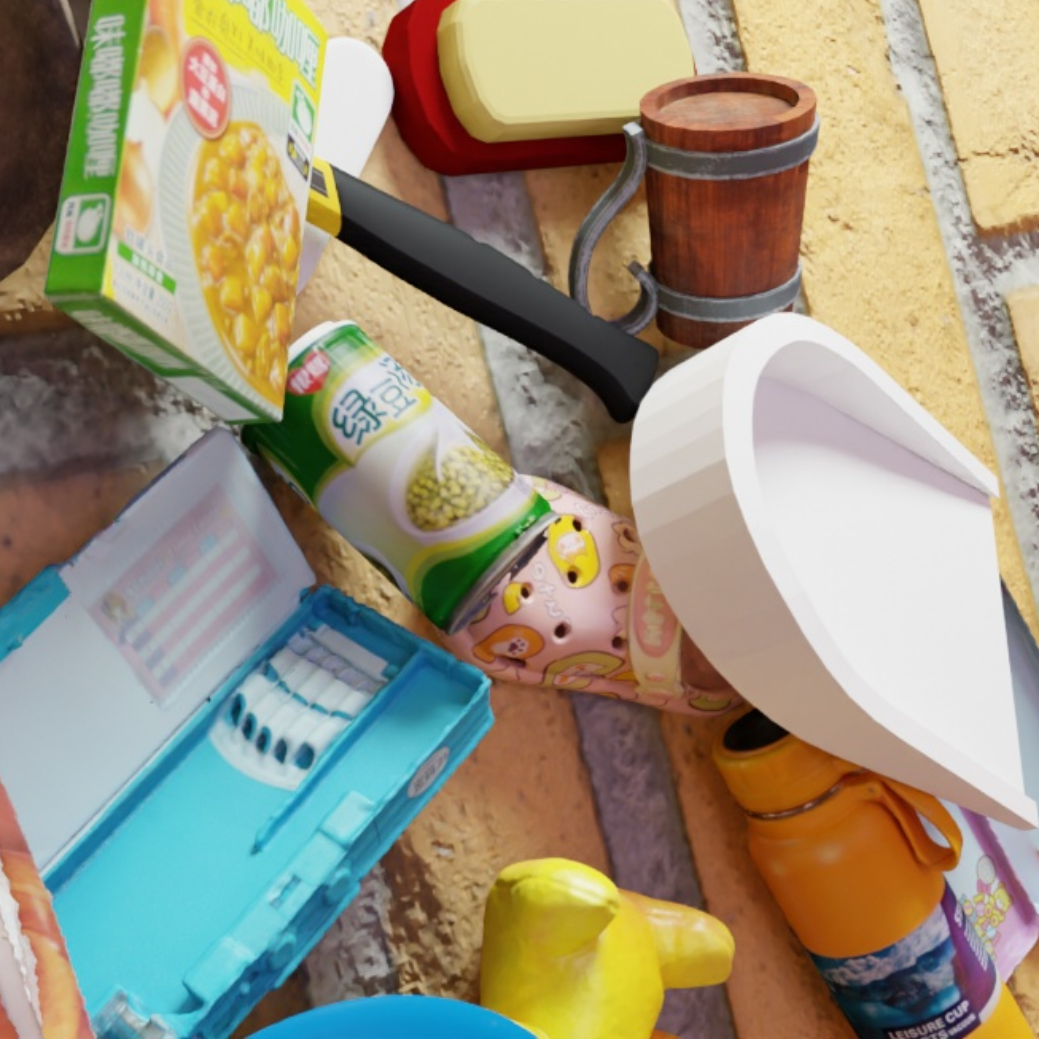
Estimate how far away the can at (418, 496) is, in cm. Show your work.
Endpoints: (289, 350), (520, 570)
True size ~ 12.7 cm
Size in pixels = sqrt((520 - 289)**2 + (570 - 350)**2) = 319 px
Focal length ~ 1460 px
Distance = focal length * true size / size in pixels = 1460 * 12.7 / 319 = 58.1 cm
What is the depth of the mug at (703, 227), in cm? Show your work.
Endpoints: (696, 76), (698, 348)
True size ~ 12.8 cm
Size in pixels = sqrt((698 - 696)**2 + (348 - 76)**2) = 272 px
Distance = focal length * true size / size in pixels = 1460 * 12.8 / 272 = 68.7 cm
